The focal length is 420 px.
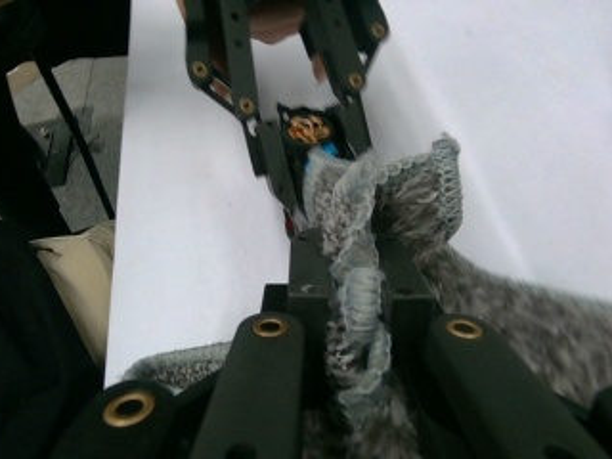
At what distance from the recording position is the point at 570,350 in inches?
4.63

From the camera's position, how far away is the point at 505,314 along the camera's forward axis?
0.395 ft

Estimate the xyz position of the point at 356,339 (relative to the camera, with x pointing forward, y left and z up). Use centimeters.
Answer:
(7.7, -0.9, -2.0)

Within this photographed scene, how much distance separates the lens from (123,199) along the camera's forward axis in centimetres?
24.6

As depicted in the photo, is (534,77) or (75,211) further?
(75,211)

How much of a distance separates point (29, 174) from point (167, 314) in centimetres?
34.1

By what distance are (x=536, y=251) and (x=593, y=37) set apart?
18.7 cm

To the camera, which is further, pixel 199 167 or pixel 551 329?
pixel 199 167

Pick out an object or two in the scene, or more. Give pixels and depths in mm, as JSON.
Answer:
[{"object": "sock", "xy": [555, 324], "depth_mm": 122}]

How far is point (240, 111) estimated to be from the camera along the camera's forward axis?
168mm

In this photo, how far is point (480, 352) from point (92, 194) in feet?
4.263

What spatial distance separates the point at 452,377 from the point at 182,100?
0.280m

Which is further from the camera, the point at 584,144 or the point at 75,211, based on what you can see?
the point at 75,211

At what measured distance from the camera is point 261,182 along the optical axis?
24.2cm

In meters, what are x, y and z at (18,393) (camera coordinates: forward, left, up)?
(0.254, 0.179, -0.102)

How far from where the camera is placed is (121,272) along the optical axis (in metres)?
0.218

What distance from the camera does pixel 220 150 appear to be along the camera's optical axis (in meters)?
0.261

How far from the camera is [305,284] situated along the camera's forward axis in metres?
0.082
